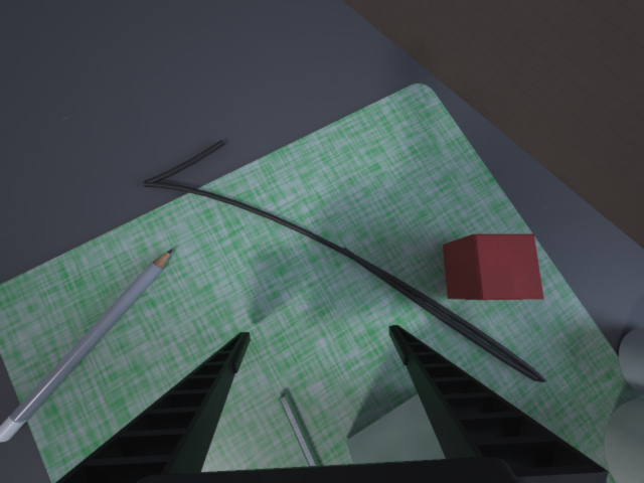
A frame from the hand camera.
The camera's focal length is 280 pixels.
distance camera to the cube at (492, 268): 6.5 inches
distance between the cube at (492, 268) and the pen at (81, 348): 10.0 inches
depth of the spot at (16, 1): 8.7 inches
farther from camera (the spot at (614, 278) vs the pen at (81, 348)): the spot at (614, 278)
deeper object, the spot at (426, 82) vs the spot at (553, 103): the spot at (553, 103)
